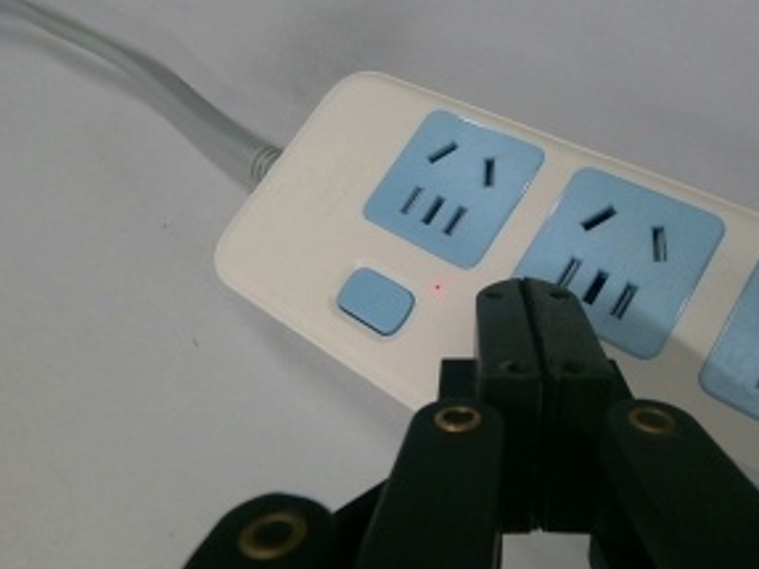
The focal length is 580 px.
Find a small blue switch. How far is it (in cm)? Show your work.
Position in the image: (376, 297)
Edge pixels: (362, 324), (388, 278)
Span in pixels = sqrt((388 - 362)^2 + (324 - 278)^2) = 53 px
True span: about 1.2 cm
Depth = focal length * true span / span in pixels = 580 * 1.2 / 53 = 13.1 cm
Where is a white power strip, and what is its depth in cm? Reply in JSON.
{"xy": [300, 231], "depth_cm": 14.0}
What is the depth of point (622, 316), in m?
0.113
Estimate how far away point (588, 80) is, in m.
0.168
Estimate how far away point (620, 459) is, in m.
0.064
